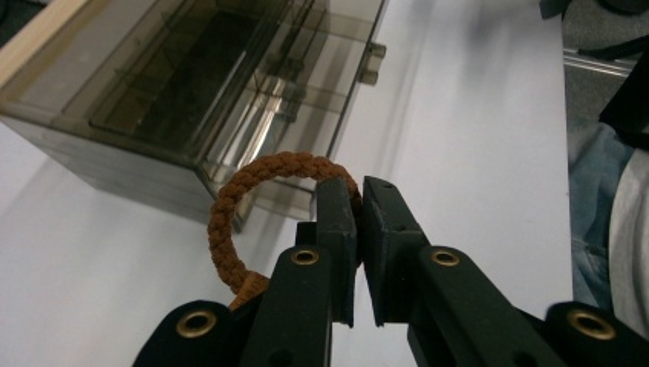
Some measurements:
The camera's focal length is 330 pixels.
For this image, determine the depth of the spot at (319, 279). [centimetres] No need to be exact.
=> 6 centimetres
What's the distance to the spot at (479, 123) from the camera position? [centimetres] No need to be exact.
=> 31 centimetres
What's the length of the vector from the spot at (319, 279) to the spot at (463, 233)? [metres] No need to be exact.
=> 0.22 metres
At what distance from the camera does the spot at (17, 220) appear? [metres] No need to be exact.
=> 0.26 metres
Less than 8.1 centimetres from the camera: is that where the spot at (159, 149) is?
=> no
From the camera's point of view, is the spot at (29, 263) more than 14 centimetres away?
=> yes
